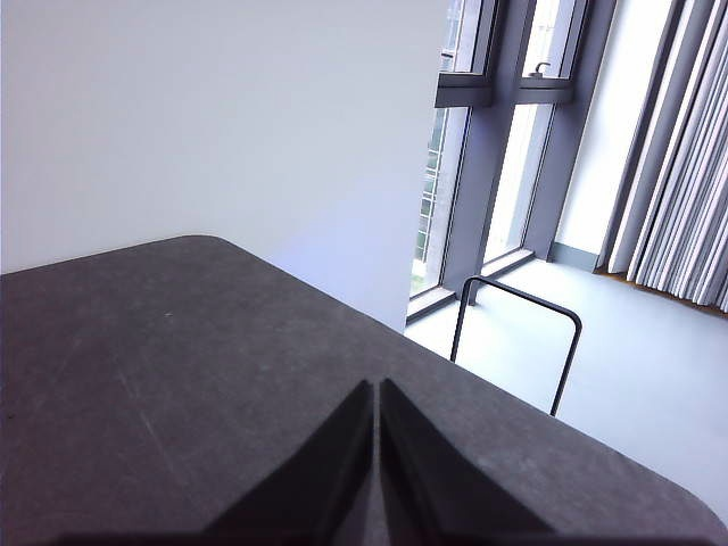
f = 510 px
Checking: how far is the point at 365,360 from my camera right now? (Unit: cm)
59.7 cm

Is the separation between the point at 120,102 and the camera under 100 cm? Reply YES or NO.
YES

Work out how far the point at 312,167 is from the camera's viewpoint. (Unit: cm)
105.0 cm

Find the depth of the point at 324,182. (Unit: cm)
109.4 cm

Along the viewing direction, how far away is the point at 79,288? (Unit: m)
0.677 m

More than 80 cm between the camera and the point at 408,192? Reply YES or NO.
YES

